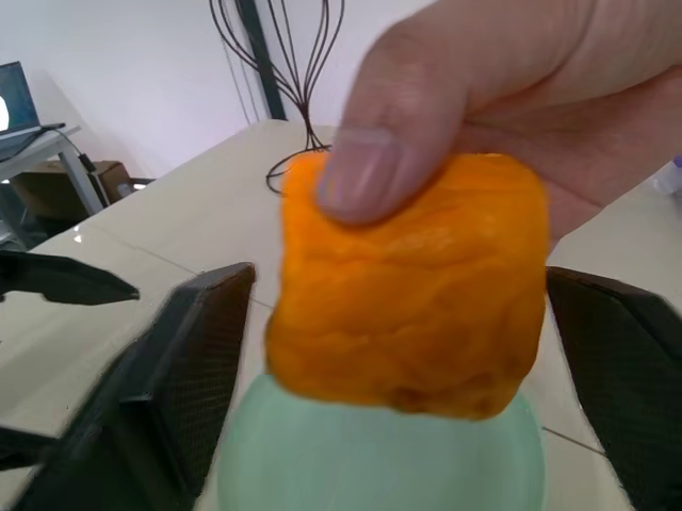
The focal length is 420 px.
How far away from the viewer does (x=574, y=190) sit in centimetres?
12.5

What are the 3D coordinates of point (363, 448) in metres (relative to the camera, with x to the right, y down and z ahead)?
(0.018, 0.127, 0.274)

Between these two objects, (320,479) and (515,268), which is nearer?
(515,268)

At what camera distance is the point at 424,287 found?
0.262 ft

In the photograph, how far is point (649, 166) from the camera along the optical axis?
0.120 meters

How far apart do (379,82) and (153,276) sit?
19.15 inches

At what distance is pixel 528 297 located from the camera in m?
0.083

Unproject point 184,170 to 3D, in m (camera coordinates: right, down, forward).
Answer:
(-0.267, -0.150, 0.743)

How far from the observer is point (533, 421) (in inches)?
9.94

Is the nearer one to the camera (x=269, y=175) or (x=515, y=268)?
(x=515, y=268)

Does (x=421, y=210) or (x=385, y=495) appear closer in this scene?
(x=421, y=210)

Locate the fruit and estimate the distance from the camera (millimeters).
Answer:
(411, 287), 80 millimeters

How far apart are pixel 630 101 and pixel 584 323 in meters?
0.064

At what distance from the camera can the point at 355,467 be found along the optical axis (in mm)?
266

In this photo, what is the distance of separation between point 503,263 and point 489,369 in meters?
0.023

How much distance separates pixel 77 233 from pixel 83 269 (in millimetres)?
483

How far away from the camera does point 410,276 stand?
0.261ft

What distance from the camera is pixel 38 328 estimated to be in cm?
45.3
